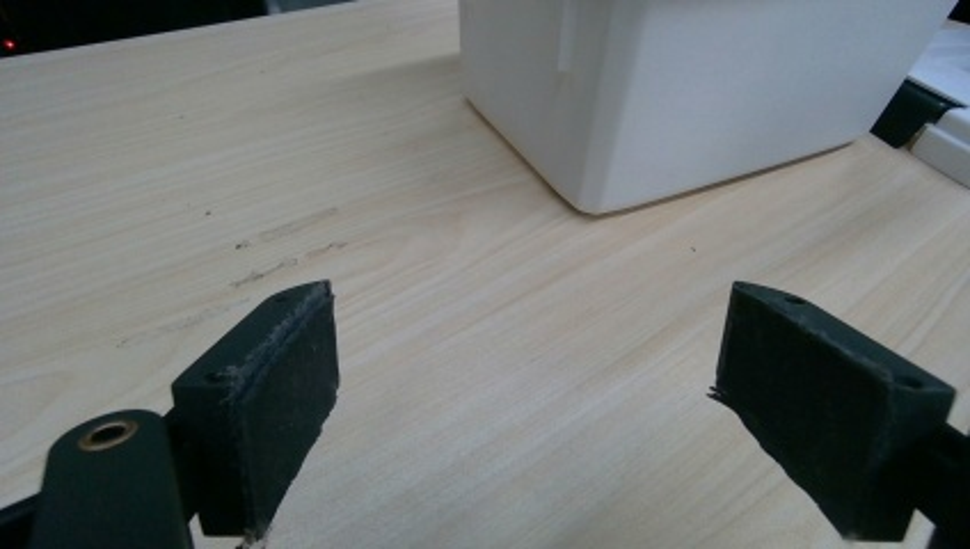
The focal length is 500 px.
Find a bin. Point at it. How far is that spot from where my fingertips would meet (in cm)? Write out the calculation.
Where the fingertips would meet: pixel (527, 307), depth ≈ 11.4 cm
Bin: pixel (708, 92), depth ≈ 21.9 cm
Ahead = object depth - fingertip depth = 21.9 - 11.4 = 10.5 cm
Right of the fingertips ≈ 8.9 cm
Down from the fingertips ≈ -8.8 cm
Straight-line distance = √(ahead² + right² + down²) = √(10.5² + 8.9² + (-8.8)²) = 16.3 cm
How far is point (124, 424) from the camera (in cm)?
6.4
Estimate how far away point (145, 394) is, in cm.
18.1
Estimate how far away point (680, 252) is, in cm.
23.9
